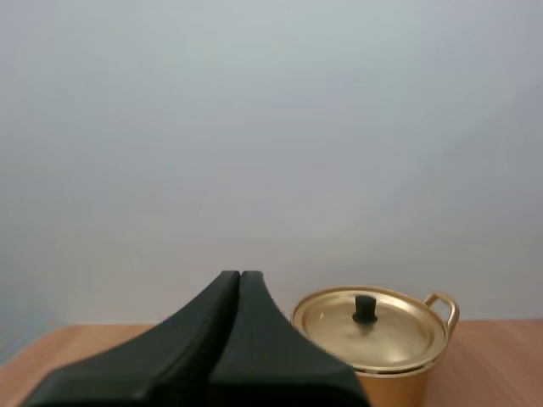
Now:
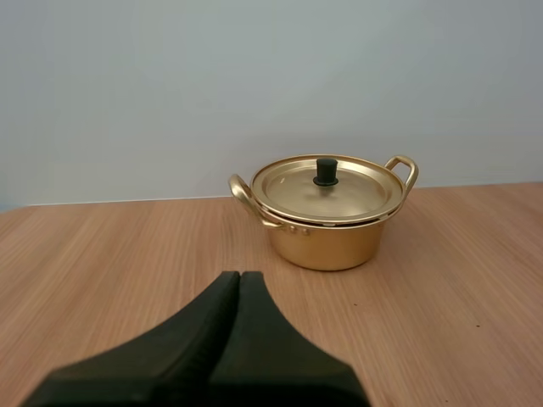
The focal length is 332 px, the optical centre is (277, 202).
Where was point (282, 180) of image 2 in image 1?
[322, 315]
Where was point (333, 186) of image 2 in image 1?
[372, 325]
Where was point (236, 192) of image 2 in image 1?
hidden
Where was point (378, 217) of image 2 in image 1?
[423, 364]
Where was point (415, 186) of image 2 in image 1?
[458, 319]
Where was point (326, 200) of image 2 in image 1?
[366, 341]
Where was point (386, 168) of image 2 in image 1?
[425, 304]
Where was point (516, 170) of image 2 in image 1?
out of view
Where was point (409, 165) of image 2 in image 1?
[448, 304]
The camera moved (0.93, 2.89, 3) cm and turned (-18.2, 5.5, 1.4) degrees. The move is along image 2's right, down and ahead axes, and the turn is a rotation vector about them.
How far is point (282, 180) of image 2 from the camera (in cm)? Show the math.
In image 1: (322, 315)
Lens distortion: small
With the camera's turn undone = (322, 315) rotated by (18.2, -5.5, -1.4) degrees = (289, 204)
Disparity in y = 204 − 180 = 24 px
Pixels from centre = 204 − 202 = 2 px
Depth = (focal length × move down − pixels from centre × move ahead) ÷ disparity = (332 × 2.89 − 2 × 3) ÷ 24 = (959.48 − 6) ÷ 24 = 953.48 ÷ 24 = 39.7 cm
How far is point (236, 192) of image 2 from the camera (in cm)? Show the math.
In image 1: hidden, so can't triangulate
Depth ≈ 33.4 cm
